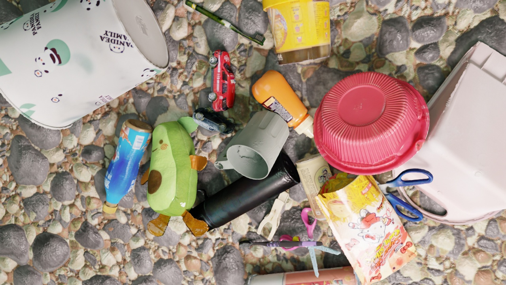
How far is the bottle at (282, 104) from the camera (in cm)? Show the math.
Opposite edges: (257, 80), (313, 136)
Physical span across the line of sight ≈ 15.0 cm
Span in the image = sqrt((313 - 257)^2 + (136 - 80)^2) = 79 px
Focal length ≈ 360 px
Distance from the camera = focal length * physical span / span in the image = 360 * 15.0 / 79 = 68.4 cm
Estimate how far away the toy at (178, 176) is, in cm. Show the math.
Opposite edges: (191, 117), (194, 235)
Physical span across the line of sight ≈ 24.1 cm
Span in the image = sqrt((194 - 191)^2 + (235 - 117)^2) = 118 px
Distance from the camera = focal length * physical span / span in the image = 360 * 24.1 / 118 = 73.5 cm
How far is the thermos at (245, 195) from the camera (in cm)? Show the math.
Opposite edges: (195, 218), (294, 164)
Physical span across the line of sight ≈ 22.6 cm
Span in the image = sqrt((294 - 195)^2 + (218 - 164)^2) = 113 px
Distance from the camera = focal length * physical span / span in the image = 360 * 22.6 / 113 = 72.0 cm
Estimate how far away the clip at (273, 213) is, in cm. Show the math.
Opposite edges: (289, 194), (266, 237)
Physical span across the line of sight ≈ 9.8 cm
Span in the image = sqrt((289 - 266)^2 + (237 - 194)^2) = 49 px
Distance from the camera = focal length * physical span / span in the image = 360 * 9.8 / 49 = 72.0 cm
